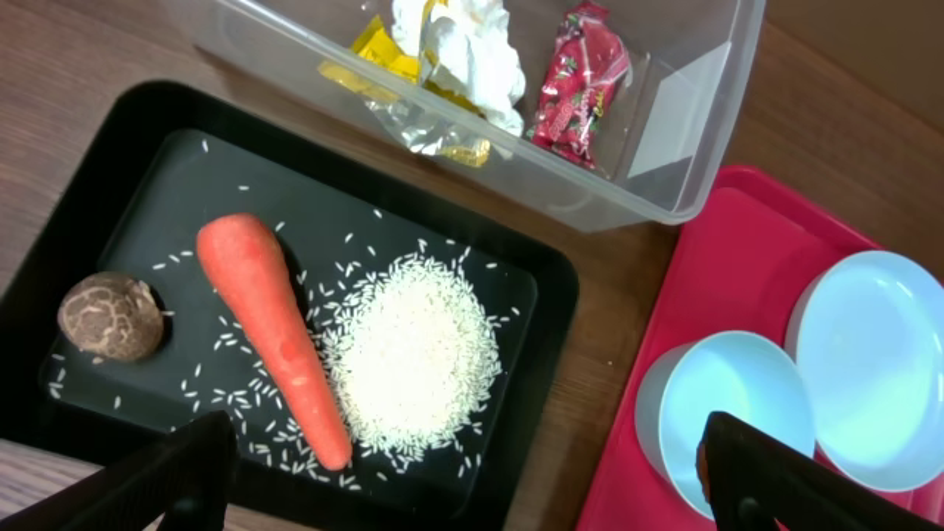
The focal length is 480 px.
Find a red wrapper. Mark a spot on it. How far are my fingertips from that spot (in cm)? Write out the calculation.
Where the fingertips would meet: at (467, 436), depth ~ 9.5 cm
Red wrapper: at (587, 68), depth ~ 31.9 cm
Forward = object depth - fingertip depth = 31.9 - 9.5 = 22.4 cm
Right of the fingertips ~ 7.8 cm
Down from the fingertips ~ -16.7 cm
Total distance = sqrt(forward**2 + right**2 + down**2) = sqrt(22.4**2 + 7.8**2 + (-16.7)**2) = 29.0 cm
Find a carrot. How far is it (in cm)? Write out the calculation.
Pixel: (238, 244)
Edge pixels: (218, 219), (347, 434)
Span in the image = sqrt((347 - 218)**2 + (434 - 219)**2) = 251 px
True span ~ 13.5 cm
Distance = focal length * true span / span in the image = 480 * 13.5 / 251 = 25.8 cm
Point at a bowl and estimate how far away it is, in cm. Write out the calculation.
Pixel: (729, 373)
Edge pixels: (650, 460), (795, 368)
Span in the image = sqrt((795 - 650)**2 + (460 - 368)**2) = 172 px
True span ~ 11.8 cm
Distance = focal length * true span / span in the image = 480 * 11.8 / 172 = 32.9 cm
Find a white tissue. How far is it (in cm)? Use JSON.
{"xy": [477, 71], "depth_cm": 28.6}
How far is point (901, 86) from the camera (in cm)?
43.6
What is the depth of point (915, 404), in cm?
39.3
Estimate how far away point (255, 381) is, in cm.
27.2
